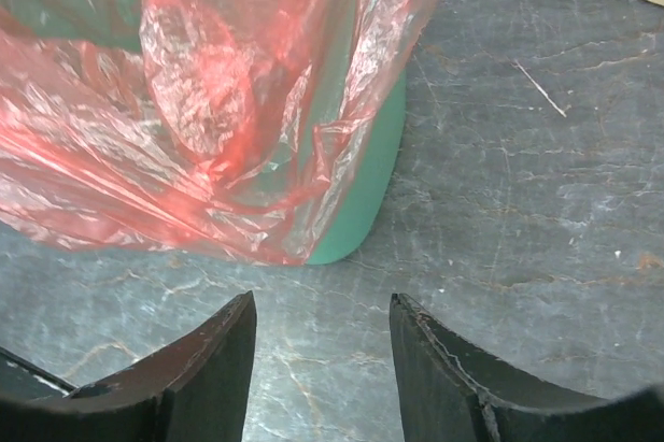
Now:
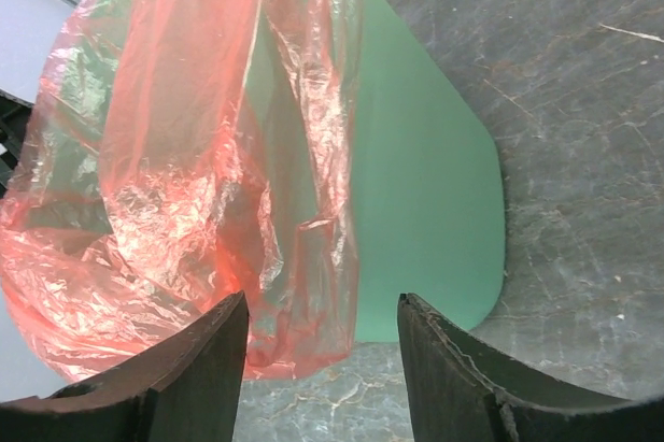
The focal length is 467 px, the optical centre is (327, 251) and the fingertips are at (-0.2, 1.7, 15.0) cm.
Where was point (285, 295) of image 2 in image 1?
[284, 183]
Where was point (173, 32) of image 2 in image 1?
out of view
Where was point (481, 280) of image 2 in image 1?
[359, 227]
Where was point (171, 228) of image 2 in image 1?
[203, 70]
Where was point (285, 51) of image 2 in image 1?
out of view
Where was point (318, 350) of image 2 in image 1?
[281, 245]
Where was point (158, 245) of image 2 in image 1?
[183, 83]
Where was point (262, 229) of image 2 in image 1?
[285, 113]
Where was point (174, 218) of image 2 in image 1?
[209, 62]
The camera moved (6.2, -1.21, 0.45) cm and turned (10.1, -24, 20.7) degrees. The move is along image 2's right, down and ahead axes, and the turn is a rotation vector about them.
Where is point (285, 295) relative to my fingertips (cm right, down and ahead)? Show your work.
Match in image 1: (284, 183)
Lens distortion: small
With the camera's turn undone = (284, 183) rotated by (-10.1, 24, -20.7) degrees = (474, 248)
Parallax in x = 474 - 285 = 189 px
Pixels from centre = 474 - 327 = 147 px
Depth = (focal length × move right - pixels from centre × move ahead) / parallax = (467 × 6.2 - 147 × 0.45) / 189 = (2895.4 - 66.15) / 189 = 2829.25 / 189 = 15.0 cm
Right of the camera = (x - centre x) × depth / focal length = (285 - 327) × 15.0 / 467 = -1.3 cm
Down from the camera = (y - centre y) × depth / focal length = (295 - 251) × 15.0 / 467 = 1.4 cm
From the fingertips = (right, down, depth) - fingertips = (-1.3, 1.4, 15.0) - (-0.2, 1.7, 15.0) = (-1.1, -0.3, 0.0) cm
Would closing now pinch that exact spot? yes
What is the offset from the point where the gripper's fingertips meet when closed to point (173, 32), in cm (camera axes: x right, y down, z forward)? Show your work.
Match in image 1: out of view, so can't triangulate
Depth ≈ 17.7 cm
Right of the camera = (x - centre x) × depth / focal length = (173 - 327) × 17.7 / 467 = -5.8 cm
Down from the camera = (y - centre y) × depth / focal length = (32 - 251) × 17.7 / 467 = -8.3 cm
From the fingertips = (right, down, depth) - fingertips = (-5.8, -8.3, 17.7) - (-0.2, 1.7, 15.0) = (-5.6, -10.0, 2.7) cm
Would closing now pinch that exact spot? no
